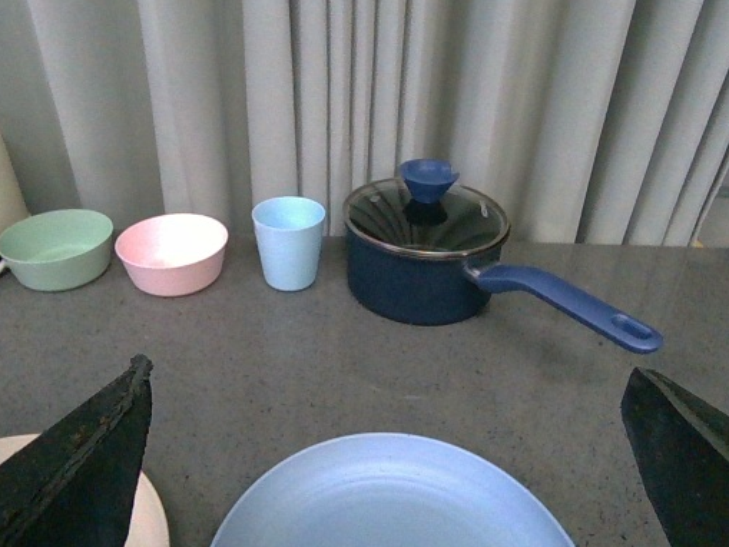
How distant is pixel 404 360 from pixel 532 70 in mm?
356

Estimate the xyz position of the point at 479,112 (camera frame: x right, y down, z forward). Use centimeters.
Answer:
(12.8, -18.1, 64.2)

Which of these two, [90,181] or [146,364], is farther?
[90,181]

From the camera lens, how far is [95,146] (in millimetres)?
644

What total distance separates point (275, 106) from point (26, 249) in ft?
1.051

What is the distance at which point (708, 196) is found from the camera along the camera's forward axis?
69.9 centimetres

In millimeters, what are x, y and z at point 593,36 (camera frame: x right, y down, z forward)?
(235, -244, 588)

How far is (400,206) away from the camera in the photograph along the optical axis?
58.7cm

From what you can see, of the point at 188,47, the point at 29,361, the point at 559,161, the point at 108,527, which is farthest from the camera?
the point at 559,161

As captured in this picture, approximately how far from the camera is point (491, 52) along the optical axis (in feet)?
1.972

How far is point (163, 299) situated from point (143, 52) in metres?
0.274

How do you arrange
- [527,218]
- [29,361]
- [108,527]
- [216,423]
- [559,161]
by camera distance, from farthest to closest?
[527,218] > [559,161] > [29,361] > [216,423] > [108,527]

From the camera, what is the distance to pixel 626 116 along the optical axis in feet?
2.112

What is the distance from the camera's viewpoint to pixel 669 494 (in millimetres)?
91

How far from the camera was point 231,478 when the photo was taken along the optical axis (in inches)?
15.85

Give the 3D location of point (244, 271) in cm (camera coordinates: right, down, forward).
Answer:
(-13.4, -0.2, 63.0)

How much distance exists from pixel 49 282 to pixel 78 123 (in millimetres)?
185

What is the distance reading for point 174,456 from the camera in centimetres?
41.5

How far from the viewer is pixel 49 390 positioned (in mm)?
464

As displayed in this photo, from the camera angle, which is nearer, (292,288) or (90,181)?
(292,288)

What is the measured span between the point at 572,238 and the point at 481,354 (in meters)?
0.274

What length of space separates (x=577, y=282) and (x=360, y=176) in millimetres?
273

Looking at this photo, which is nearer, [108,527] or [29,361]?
[108,527]
